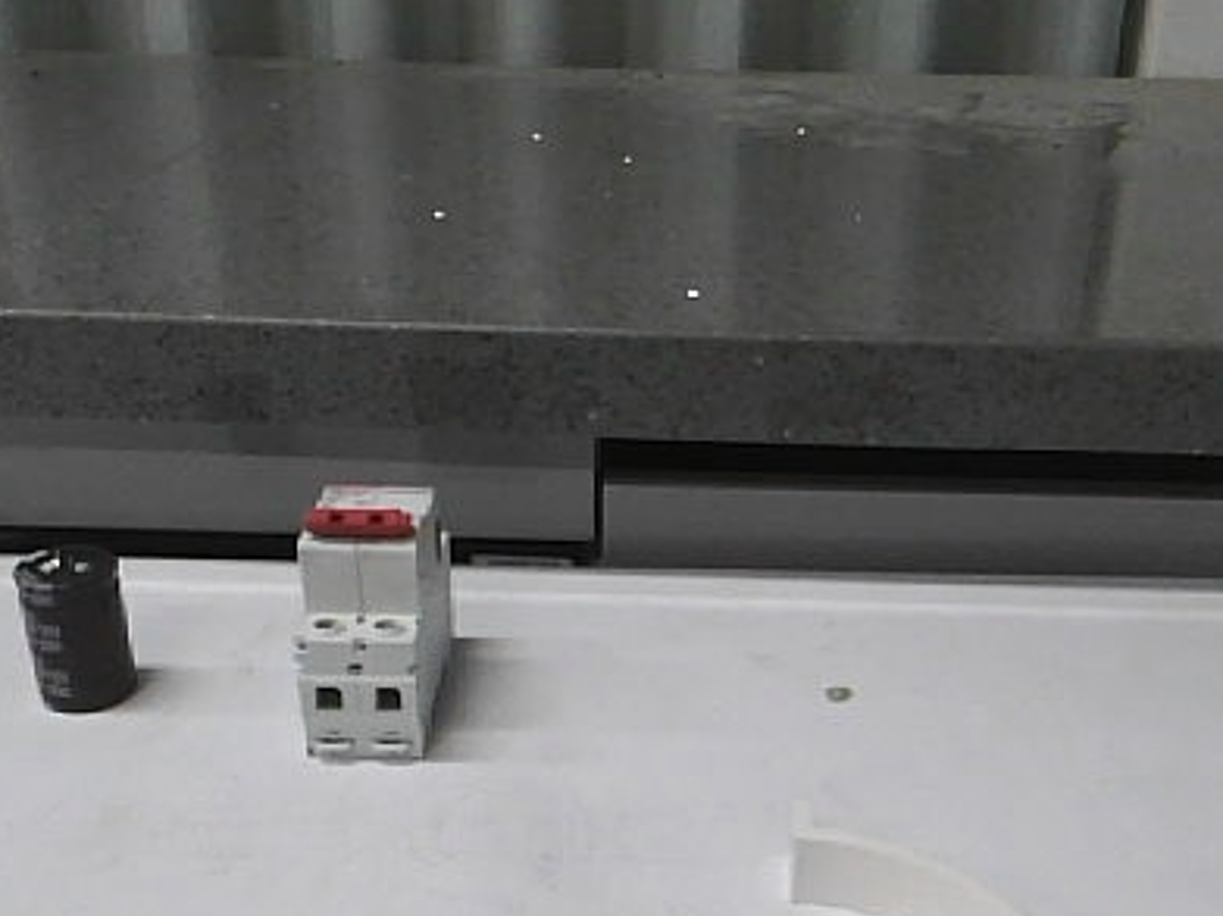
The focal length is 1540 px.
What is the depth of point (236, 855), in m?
0.427
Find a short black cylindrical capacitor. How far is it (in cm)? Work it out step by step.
Pixel: (70, 583)
Opposite edges: (62, 549), (94, 712)
Size in pixels = √((94 − 62)² + (712 − 549)²) = 166 px
True size ≈ 5.2 cm
Distance from the camera = focal length × true size ÷ size in pixels = 1540 × 5.2 ÷ 166 = 48.2 cm
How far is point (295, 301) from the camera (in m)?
0.556
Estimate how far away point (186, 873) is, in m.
0.419
